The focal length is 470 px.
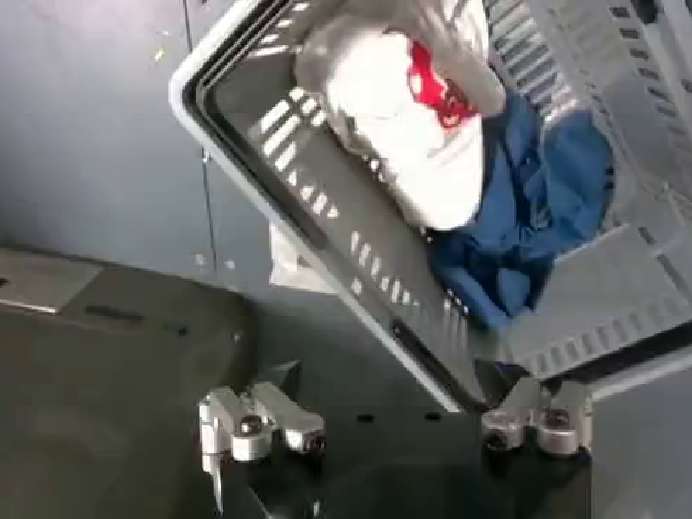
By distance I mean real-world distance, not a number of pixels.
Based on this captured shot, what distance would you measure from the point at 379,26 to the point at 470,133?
108 mm

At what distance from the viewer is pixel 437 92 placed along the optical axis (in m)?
0.353

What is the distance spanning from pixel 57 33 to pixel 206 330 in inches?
12.54

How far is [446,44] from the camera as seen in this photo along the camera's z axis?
13.95 inches

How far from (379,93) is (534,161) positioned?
0.517 feet

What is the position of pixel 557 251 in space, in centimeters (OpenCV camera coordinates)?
(20.1, -0.7, 43.1)

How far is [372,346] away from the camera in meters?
0.567

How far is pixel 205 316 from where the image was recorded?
0.532 meters

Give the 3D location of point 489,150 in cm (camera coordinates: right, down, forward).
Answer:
(12.4, -9.4, 39.5)

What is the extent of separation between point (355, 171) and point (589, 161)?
0.665 feet

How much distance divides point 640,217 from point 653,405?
0.265 m

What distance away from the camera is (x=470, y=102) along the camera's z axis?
0.368m

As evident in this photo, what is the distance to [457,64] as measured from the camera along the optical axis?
1.171 feet

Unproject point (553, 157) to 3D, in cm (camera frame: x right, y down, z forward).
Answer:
(18.1, -8.9, 39.6)

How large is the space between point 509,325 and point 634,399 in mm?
229

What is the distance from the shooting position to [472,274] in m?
0.440

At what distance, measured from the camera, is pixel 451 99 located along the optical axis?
1.172 feet

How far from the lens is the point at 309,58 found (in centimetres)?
36.4
